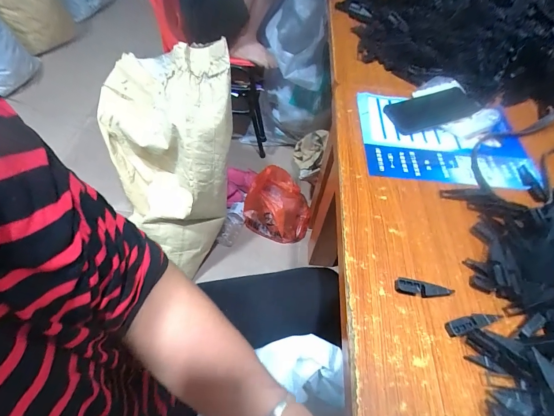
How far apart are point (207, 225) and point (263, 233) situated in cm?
25.9

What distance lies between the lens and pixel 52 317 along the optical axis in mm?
188

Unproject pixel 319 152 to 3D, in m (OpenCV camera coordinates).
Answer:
(0.144, -0.191, 1.018)

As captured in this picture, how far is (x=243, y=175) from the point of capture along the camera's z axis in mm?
1165

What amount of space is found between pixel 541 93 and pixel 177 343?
0.85 meters

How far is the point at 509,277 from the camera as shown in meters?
0.35

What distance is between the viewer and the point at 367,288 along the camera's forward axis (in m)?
0.35

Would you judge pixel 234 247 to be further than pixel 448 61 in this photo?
Yes

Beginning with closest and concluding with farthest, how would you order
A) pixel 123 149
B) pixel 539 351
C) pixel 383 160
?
pixel 539 351, pixel 383 160, pixel 123 149

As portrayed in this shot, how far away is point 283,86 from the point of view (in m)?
1.01

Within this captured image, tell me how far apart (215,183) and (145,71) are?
0.43 m

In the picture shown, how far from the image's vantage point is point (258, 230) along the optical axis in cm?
104.6

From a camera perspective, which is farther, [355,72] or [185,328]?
[355,72]

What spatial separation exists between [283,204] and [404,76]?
531 millimetres

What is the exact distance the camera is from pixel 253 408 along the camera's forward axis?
21.8 centimetres

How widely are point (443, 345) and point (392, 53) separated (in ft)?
1.98

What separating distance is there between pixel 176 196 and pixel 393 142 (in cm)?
55.3

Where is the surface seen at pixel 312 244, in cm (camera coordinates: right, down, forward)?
(11.9, 12.2, 99.4)

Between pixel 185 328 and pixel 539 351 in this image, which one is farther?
pixel 539 351

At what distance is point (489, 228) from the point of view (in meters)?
0.41

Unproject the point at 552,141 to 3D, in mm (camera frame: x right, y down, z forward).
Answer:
(493, -119, 533)

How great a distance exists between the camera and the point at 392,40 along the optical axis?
67.3 centimetres

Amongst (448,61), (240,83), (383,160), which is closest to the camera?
(383,160)
